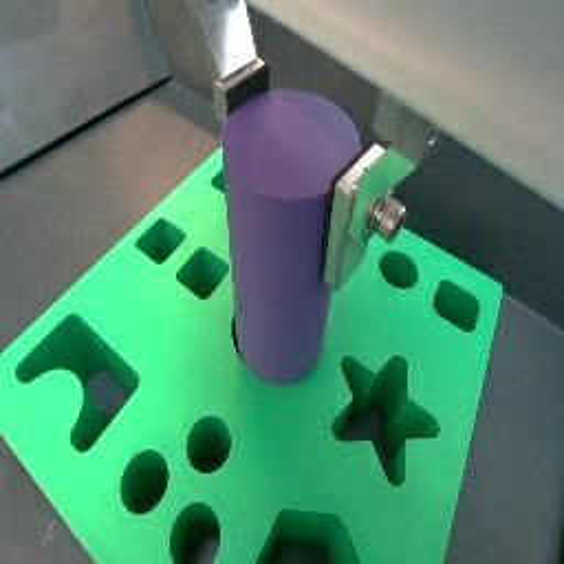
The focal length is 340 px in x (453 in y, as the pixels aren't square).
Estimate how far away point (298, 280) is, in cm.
13.6
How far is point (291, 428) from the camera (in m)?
0.175
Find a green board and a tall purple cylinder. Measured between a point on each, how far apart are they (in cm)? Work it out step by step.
Green board: at (133, 404), depth: about 17.8 cm
Tall purple cylinder: at (283, 150), depth: about 12.1 cm
Gap across the image: about 11.2 cm
Depth gap = 17.8 - 12.1 = 5.7 cm
Straight-line distance = sqrt(gap across the image^2 + depth gap^2) = sqrt(11.2^2 + 5.7^2) = 12.6 cm
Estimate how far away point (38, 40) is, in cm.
36.8
